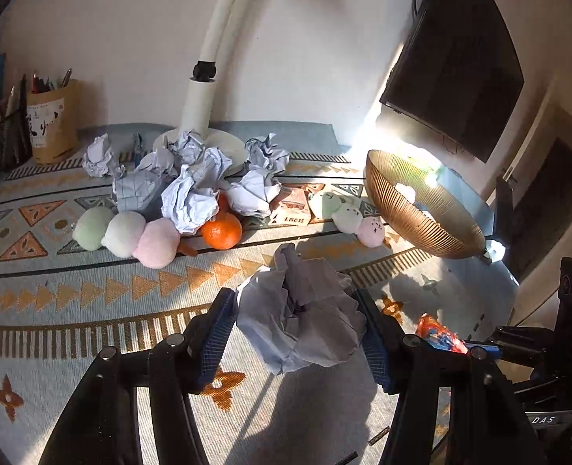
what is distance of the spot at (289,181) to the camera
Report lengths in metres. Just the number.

0.378

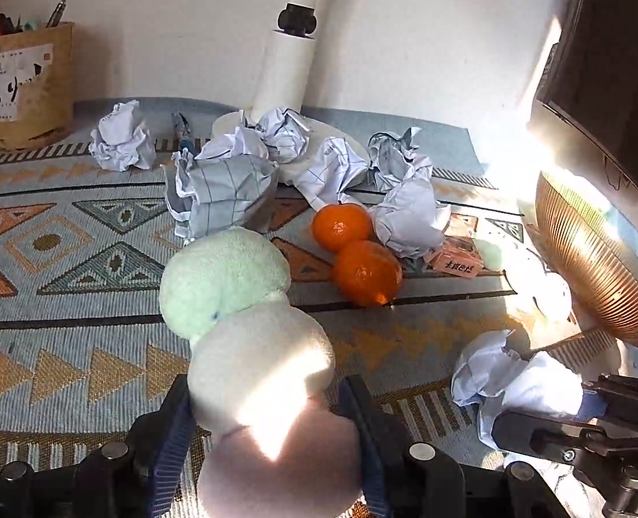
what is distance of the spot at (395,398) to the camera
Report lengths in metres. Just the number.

0.163

